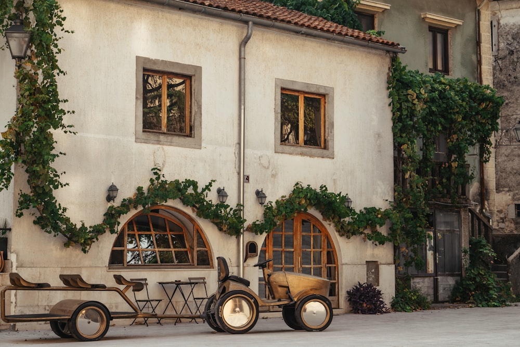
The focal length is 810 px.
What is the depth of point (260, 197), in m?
16.39
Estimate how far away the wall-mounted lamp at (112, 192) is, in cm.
1438.3
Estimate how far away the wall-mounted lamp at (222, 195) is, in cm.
1577.3
